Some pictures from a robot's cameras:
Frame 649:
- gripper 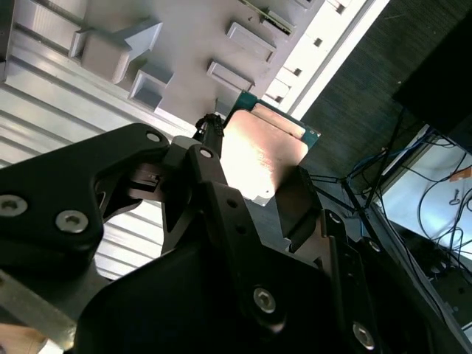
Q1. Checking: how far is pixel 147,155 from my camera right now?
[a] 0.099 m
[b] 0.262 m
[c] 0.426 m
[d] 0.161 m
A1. [a] 0.099 m

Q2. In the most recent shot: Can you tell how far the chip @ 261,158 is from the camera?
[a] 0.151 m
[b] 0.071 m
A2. [a] 0.151 m

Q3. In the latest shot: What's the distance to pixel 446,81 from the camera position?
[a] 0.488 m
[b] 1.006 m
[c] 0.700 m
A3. [b] 1.006 m

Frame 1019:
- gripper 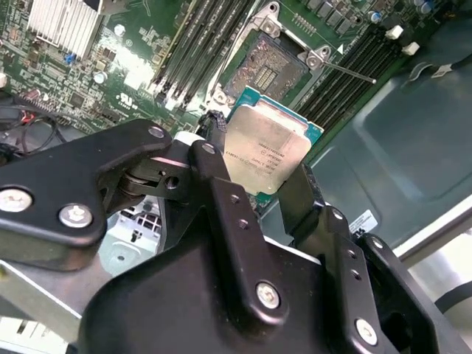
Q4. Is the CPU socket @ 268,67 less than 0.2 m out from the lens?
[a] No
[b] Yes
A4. [a] No

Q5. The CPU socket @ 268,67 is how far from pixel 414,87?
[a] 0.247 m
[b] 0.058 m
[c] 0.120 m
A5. [c] 0.120 m

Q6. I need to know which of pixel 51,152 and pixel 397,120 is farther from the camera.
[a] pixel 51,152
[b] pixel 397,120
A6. [b] pixel 397,120

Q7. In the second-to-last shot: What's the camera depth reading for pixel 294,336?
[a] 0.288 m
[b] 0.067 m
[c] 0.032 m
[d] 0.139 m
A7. [b] 0.067 m

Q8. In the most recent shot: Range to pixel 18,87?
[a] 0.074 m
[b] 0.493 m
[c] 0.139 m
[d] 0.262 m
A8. [d] 0.262 m

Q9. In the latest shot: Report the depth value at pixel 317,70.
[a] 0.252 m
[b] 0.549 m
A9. [a] 0.252 m

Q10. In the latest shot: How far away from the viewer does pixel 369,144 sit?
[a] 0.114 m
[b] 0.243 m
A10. [b] 0.243 m

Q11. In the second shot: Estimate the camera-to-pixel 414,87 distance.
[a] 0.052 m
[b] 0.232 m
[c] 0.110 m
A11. [b] 0.232 m

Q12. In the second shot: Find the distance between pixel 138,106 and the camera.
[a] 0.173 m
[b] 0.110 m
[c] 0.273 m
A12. [c] 0.273 m

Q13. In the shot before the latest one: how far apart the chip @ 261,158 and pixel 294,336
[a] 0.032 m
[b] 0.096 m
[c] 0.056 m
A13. [b] 0.096 m

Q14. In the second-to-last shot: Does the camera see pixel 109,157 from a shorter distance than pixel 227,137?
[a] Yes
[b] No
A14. [a] Yes

